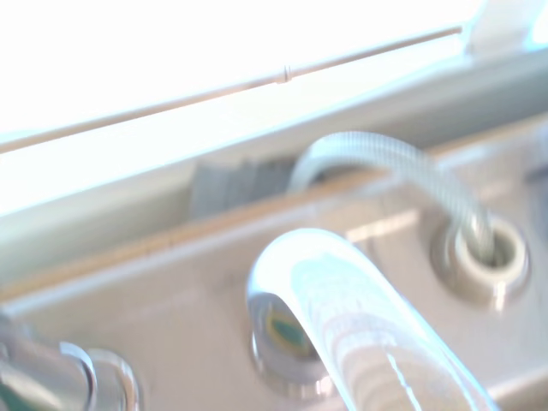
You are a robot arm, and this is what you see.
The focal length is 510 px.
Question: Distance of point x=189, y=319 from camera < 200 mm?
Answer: No.

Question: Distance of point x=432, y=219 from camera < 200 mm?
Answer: No.

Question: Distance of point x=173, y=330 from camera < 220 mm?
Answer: No.

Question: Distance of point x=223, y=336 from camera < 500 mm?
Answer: Yes.

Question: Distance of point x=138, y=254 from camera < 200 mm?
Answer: No.

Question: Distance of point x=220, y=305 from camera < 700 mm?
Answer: Yes.

